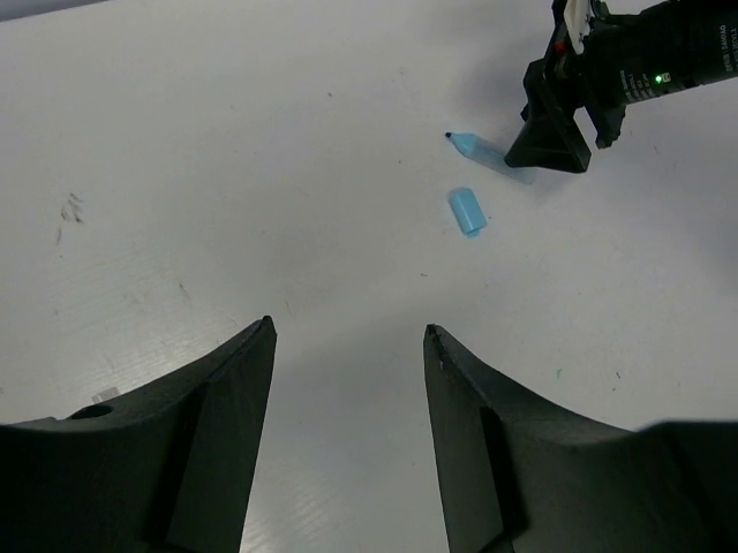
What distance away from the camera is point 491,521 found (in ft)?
0.23

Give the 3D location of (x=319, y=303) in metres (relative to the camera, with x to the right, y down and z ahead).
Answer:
(-0.041, 0.021, 0.389)

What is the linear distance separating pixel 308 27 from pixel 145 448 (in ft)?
1.53

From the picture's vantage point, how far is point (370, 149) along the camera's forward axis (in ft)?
1.41

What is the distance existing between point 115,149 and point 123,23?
0.398ft

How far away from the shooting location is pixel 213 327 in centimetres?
36.4

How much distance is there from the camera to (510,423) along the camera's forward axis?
0.231 feet

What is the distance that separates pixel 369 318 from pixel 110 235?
0.22 metres

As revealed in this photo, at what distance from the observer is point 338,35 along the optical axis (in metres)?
0.45

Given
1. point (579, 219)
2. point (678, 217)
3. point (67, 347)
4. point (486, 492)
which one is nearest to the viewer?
point (486, 492)

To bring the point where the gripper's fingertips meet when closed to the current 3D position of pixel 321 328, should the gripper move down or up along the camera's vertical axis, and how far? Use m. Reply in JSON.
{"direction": "down", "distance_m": 0.024}

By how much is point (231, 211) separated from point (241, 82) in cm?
12.5

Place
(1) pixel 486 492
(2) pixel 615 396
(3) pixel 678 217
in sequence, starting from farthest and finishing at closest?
1. (3) pixel 678 217
2. (2) pixel 615 396
3. (1) pixel 486 492

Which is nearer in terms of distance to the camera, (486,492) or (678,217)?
(486,492)

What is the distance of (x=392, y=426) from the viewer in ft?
1.26

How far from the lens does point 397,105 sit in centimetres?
44.7

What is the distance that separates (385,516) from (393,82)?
1.319ft

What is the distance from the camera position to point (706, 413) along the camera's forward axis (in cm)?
46.8

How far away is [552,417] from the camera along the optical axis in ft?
0.25

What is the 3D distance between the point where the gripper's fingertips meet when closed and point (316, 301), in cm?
24.3

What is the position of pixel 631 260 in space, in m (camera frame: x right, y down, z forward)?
(0.284, -0.020, 0.481)

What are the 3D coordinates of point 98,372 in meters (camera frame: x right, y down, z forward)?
(-0.203, 0.070, 0.337)

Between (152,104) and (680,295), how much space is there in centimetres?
56.5

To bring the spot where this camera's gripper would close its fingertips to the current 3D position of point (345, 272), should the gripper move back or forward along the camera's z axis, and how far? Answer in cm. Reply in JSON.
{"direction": "forward", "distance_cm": 25.1}

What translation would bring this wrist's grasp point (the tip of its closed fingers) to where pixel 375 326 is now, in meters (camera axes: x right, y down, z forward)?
(0.013, 0.024, 0.248)

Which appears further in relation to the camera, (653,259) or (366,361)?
(653,259)
